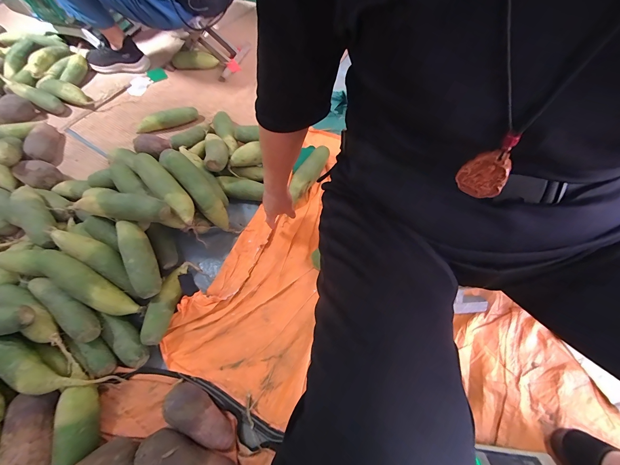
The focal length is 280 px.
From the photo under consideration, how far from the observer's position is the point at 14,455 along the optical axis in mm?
448

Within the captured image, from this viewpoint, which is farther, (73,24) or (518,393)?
(73,24)

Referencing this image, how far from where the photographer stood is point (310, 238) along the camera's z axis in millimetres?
705

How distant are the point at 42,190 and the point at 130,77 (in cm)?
55.9

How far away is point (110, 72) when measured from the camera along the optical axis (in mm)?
1073

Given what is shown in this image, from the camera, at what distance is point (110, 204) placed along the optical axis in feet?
1.863

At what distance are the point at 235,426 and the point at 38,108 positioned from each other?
4.051 ft

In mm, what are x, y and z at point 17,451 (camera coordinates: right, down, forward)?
(-477, 357, 451)

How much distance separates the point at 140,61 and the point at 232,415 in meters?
1.251

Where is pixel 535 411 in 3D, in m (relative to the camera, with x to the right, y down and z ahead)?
(0.427, 0.337, 0.522)

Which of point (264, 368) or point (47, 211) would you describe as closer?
point (264, 368)

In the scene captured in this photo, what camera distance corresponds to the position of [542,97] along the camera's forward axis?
16.6cm

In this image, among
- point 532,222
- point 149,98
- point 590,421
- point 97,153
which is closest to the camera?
point 532,222

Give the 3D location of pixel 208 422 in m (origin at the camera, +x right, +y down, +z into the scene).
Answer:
(-0.179, 0.335, 0.488)

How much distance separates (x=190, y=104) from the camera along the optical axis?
0.964m

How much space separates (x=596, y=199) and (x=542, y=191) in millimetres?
52

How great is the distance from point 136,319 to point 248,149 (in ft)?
1.596

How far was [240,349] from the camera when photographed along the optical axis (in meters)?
0.589

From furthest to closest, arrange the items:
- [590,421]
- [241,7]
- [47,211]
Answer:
[241,7], [47,211], [590,421]

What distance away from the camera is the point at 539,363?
571mm

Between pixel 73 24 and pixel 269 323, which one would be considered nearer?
pixel 269 323

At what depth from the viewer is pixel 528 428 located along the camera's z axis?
0.503 metres

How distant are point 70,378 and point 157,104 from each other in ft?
2.888
